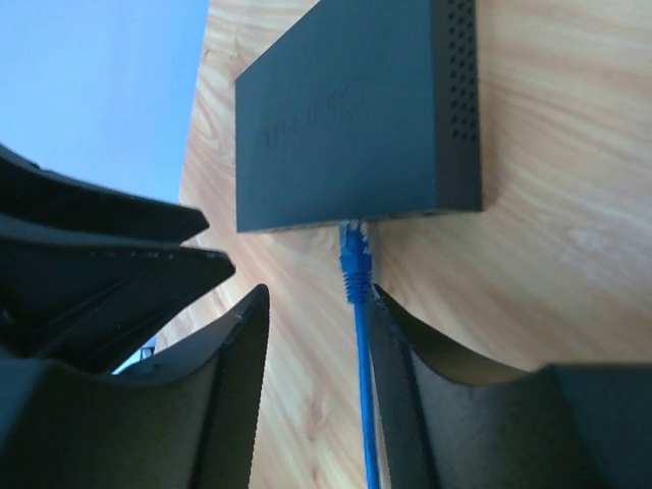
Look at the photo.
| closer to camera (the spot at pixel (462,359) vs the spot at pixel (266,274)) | The spot at pixel (462,359). |
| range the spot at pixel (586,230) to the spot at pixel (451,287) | 5.0cm. |
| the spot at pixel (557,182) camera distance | 11.6cm. |
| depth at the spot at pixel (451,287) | 14.7cm. |
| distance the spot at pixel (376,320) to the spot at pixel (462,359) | 4.1cm. |
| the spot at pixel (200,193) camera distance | 38.9cm. |
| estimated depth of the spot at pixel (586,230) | 11.0cm. |
